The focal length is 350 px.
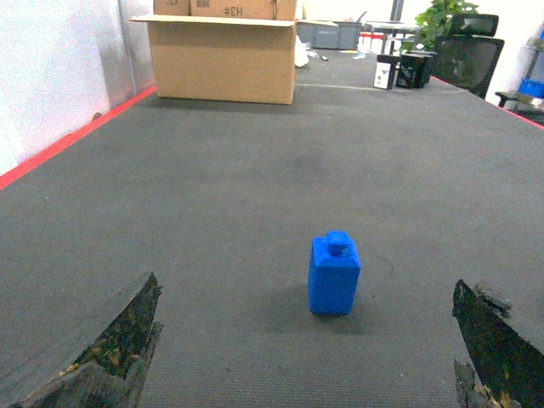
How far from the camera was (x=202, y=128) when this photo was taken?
905 mm

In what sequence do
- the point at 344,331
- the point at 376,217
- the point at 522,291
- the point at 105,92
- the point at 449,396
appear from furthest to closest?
the point at 105,92
the point at 376,217
the point at 522,291
the point at 344,331
the point at 449,396

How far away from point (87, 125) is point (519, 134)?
3.943 ft

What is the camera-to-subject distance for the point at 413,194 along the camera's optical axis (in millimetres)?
626

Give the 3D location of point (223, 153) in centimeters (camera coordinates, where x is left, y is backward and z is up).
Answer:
(12.4, -76.1, 13.2)

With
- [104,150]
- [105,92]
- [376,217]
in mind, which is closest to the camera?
[376,217]

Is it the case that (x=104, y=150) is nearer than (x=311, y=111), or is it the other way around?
(x=104, y=150)

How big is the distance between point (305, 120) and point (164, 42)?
51.2 centimetres

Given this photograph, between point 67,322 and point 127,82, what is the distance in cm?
99.9

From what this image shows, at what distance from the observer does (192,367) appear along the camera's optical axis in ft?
1.033

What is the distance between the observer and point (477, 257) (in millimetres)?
469

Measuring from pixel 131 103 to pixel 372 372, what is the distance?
1100 millimetres

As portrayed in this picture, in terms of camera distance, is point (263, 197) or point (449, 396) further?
point (263, 197)

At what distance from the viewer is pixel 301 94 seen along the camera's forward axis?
1.300 meters

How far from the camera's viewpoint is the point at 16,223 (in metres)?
0.500

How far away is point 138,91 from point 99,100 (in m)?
0.291

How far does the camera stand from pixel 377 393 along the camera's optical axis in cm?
30.3

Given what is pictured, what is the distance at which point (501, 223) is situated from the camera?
0.550 metres

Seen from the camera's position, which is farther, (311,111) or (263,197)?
(311,111)

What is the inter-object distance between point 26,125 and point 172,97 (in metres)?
0.521

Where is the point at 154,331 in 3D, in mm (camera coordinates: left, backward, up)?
(35, -94, -33)

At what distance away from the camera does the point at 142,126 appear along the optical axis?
0.910 metres

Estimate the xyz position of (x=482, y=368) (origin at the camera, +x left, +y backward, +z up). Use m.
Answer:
(-0.052, -0.087, -0.040)
